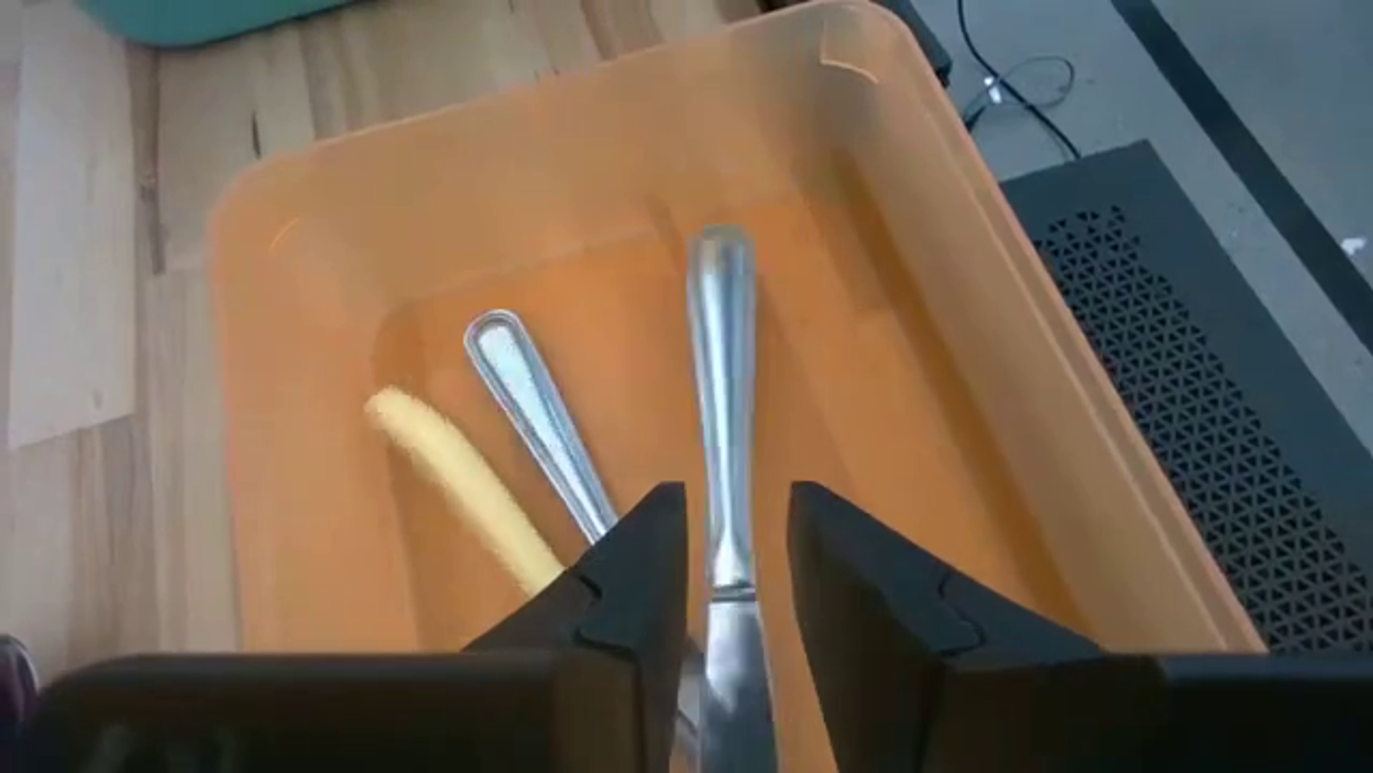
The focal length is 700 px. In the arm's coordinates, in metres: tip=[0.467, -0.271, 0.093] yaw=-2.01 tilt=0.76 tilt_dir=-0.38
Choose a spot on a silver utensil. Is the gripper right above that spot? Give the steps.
Silver utensil: pixel (721, 342)
Where the gripper would land: (735, 574)
Error right in the picture ≈ -0.003 m
Error up in the picture ≈ 0.067 m
Picture right, in the arm's axes = (cos(yaw), sin(yaw)) = (cos(-2.01), sin(-2.01)) = (-0.425, -0.905)
Picture up, in the arm's axes = (-sin(yaw), cos(yaw)) = (0.905, -0.425)
Move = error right × picture right + error up × picture up = -0.003 × (-0.425, -0.905) + 0.067 × (0.905, -0.425) = (0.062, -0.026) m
Goal = tip + move = (0.467, -0.271) + (0.062, -0.026) = (0.529, -0.297) m
Distance to move = √(0.062² + (-0.026)²) = 0.067 m
Lined up (within 0.02 m)? 0.067 ≥ 0.02, so no
